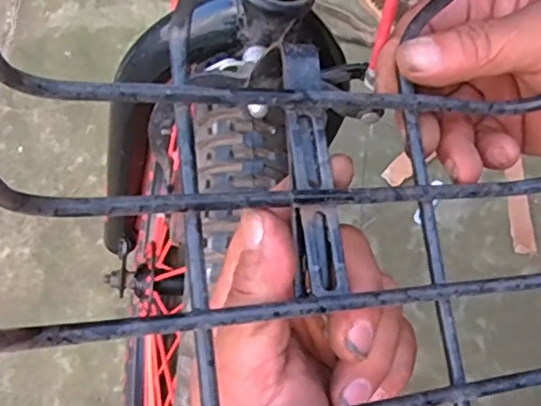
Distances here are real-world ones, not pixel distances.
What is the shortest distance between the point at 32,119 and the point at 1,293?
263mm

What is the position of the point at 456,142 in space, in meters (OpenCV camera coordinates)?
(0.078, -0.025, 0.264)

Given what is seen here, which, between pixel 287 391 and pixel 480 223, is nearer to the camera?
pixel 287 391

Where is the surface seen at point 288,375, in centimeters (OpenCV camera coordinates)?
(0.6, 5.9, 21.6)

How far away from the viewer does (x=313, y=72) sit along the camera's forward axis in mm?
241

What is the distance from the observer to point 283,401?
21.0 centimetres

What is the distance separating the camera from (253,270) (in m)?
0.213

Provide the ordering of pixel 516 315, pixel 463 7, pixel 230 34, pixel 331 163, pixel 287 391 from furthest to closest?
pixel 516 315 → pixel 230 34 → pixel 463 7 → pixel 331 163 → pixel 287 391

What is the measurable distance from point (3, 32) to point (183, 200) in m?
0.913

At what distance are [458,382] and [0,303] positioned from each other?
2.286 ft

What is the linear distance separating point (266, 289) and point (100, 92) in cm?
8.3

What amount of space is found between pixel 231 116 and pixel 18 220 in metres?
0.609

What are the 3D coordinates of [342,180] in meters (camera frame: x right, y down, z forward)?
(0.027, -0.009, 0.236)

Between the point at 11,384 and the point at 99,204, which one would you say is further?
the point at 11,384

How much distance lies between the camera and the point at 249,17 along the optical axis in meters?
0.293

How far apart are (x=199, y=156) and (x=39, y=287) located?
565 mm

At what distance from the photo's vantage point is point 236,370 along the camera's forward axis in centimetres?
20.8

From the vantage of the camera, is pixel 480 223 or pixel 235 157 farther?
pixel 480 223

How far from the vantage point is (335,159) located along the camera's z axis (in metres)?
0.236

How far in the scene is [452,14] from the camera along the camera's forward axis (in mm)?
268

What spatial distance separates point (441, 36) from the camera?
248 millimetres

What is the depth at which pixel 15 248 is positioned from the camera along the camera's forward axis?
827 millimetres

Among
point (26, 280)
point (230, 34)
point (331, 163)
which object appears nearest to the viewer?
point (331, 163)
